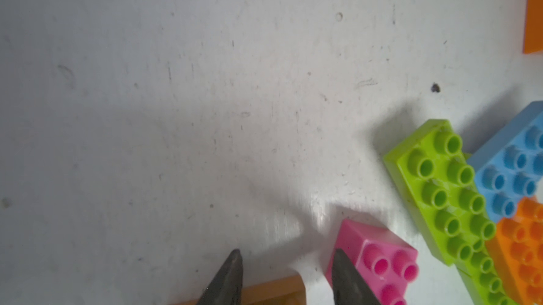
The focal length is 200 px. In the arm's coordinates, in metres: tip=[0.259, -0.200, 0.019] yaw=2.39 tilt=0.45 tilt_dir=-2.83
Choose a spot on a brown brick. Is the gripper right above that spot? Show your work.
Brown brick: pixel (272, 294)
Where the gripper would land: (272, 247)
Gap right in the image ≈ -0.002 m
Gap up in the image ≈ -0.017 m
Image right, in the arm's axes = (cos(yaw), sin(yaw)) = (cos(2.39), sin(2.39)) = (-0.731, 0.683)
Image up, in the arm's axes = (-sin(yaw), cos(yaw)) = (-0.683, -0.731)
Move = gap right * image right + gap up * image up = -0.002 * (-0.731, 0.683) + (-0.017) * (-0.683, -0.731) = (0.013, 0.011) m
Goal = tip + move = (0.259, -0.200) + (0.013, 0.011) = (0.272, -0.189) m
Length of the move = sqrt(0.013^2 + 0.011^2) = 0.017 m
Lined up (within 0.02 m)? 0.017 < 0.02, so yes
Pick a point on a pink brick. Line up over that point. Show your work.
Pink brick: pixel (378, 262)
Where the gripper would land: (272, 247)
Gap right in the image ≈ 0.045 m
Gap up in the image ≈ -0.003 m
Image right, in the arm's axes = (cos(yaw), sin(yaw)) = (cos(2.39), sin(2.39)) = (-0.731, 0.683)
Image up, in the arm's axes = (-sin(yaw), cos(yaw)) = (-0.683, -0.731)
Move = gap right * image right + gap up * image up = 0.045 * (-0.731, 0.683) + (-0.003) * (-0.683, -0.731) = (-0.031, 0.033) m
Goal = tip + move = (0.259, -0.200) + (-0.031, 0.033) = (0.228, -0.167) m
Length of the move = sqrt((-0.031)^2 + 0.033^2) = 0.045 m
Lined up before the move (within 0.02 m)? 0.045 >= 0.02, so no
